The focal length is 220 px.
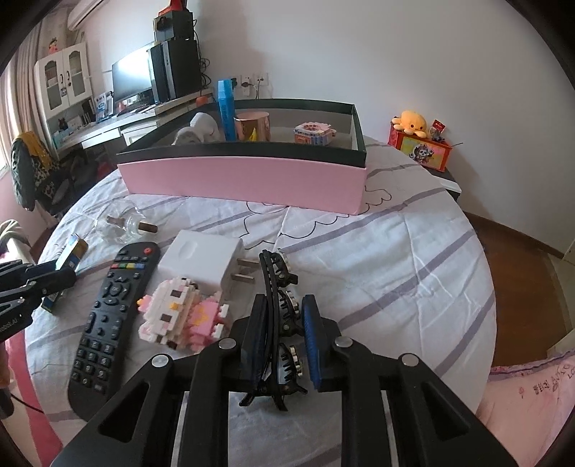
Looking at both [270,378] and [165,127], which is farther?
[165,127]

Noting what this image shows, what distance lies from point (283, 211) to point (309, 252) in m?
0.05

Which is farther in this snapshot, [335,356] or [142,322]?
[142,322]

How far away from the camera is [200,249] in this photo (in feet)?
0.45

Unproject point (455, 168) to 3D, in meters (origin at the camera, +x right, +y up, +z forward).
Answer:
(1.108, 0.498, 1.037)

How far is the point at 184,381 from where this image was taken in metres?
0.06

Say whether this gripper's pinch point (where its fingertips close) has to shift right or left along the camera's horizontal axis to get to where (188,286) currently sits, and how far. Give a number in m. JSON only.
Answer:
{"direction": "left", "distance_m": 0.054}

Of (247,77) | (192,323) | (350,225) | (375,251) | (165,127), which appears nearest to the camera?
(192,323)

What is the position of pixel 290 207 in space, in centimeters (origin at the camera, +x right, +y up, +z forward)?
(0.7, 3.3, 19.3)

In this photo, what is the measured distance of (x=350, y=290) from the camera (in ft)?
0.43

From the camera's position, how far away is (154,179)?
209 millimetres

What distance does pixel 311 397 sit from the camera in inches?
3.49

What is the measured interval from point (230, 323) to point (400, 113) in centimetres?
133.7

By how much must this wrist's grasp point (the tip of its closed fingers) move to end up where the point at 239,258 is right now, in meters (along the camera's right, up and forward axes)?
(-0.029, 0.028, 0.013)

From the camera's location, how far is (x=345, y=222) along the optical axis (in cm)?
17.7

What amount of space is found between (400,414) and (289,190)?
173 millimetres

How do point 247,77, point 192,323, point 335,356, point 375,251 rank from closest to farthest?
point 335,356
point 192,323
point 375,251
point 247,77

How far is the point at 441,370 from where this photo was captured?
0.09 m

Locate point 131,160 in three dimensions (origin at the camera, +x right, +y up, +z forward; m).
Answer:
(-0.174, 0.098, 0.198)

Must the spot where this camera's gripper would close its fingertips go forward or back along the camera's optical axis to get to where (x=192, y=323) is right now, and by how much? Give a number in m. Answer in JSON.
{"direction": "back", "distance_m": 0.027}

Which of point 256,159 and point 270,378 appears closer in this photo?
point 270,378

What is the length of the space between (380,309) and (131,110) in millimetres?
1726

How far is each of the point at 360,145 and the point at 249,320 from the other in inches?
6.65

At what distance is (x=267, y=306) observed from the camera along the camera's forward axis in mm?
112

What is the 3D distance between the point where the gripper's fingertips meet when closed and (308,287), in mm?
19

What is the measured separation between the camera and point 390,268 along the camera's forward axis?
14.2cm

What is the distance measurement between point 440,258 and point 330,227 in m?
0.10
